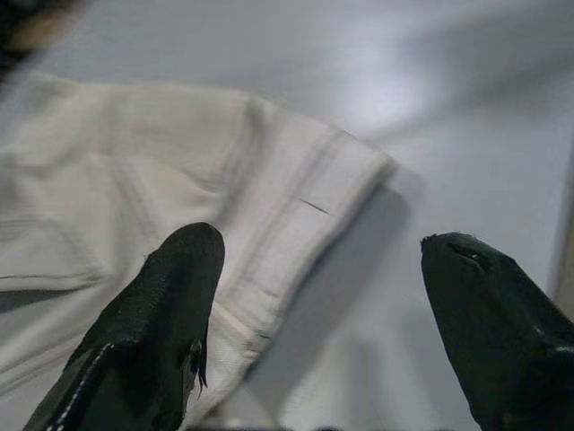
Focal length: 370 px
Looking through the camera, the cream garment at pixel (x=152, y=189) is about 21.9 cm away.
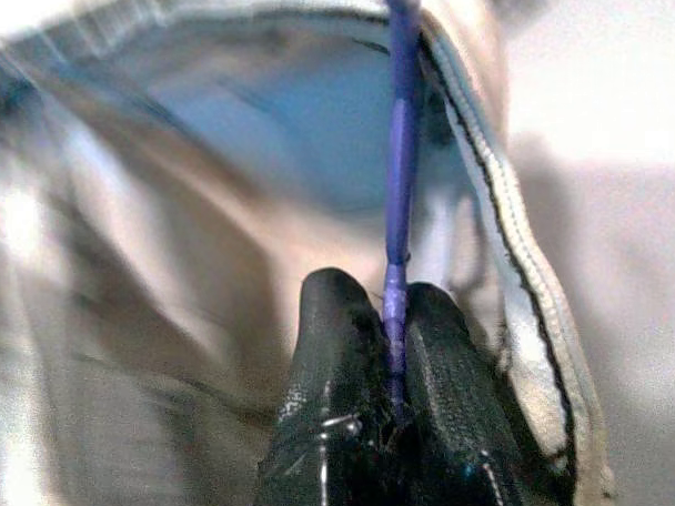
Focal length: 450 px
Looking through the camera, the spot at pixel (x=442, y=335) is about 7.3 cm away.
